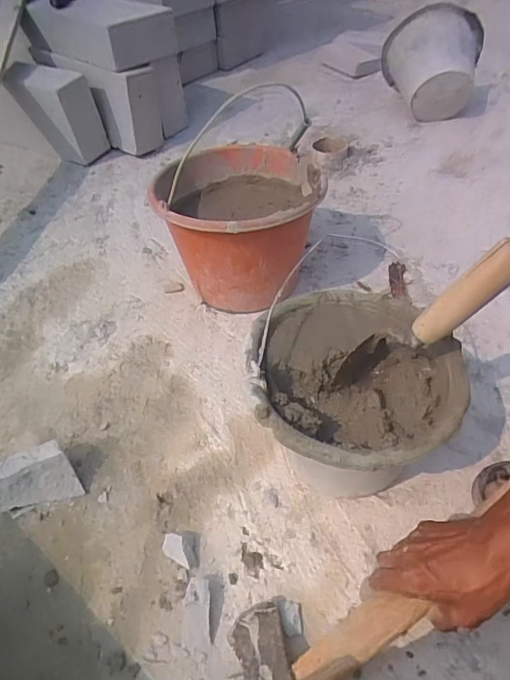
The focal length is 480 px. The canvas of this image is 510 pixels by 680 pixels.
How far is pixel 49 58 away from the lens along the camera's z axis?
4.726ft

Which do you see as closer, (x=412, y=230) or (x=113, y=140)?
(x=412, y=230)

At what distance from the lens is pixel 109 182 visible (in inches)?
50.63

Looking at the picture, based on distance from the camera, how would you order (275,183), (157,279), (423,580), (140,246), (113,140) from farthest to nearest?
(113,140)
(140,246)
(157,279)
(275,183)
(423,580)

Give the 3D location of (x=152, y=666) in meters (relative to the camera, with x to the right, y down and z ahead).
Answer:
(-0.103, 0.327, 0.482)

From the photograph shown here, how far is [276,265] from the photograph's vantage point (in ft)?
2.489

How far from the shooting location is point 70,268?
101.5cm

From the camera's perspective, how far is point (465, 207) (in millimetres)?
1013

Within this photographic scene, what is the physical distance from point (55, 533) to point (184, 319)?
15.95 inches

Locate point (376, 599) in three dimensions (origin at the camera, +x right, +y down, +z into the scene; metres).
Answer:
(0.113, 0.241, 0.449)

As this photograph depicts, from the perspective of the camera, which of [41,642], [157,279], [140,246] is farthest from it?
[140,246]

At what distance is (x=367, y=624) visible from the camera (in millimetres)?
440

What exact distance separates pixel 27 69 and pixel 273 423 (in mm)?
1335

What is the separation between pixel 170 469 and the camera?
0.643 m

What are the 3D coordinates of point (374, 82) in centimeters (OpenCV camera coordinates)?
(38.4, -83.1, 155.4)

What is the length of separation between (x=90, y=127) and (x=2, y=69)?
240 millimetres

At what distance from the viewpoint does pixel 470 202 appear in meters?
1.023

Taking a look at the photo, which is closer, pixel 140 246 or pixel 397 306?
pixel 397 306

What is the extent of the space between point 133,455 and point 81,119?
1007 millimetres

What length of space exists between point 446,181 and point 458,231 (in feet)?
0.667

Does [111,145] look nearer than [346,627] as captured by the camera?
No

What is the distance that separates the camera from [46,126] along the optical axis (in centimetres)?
133.5
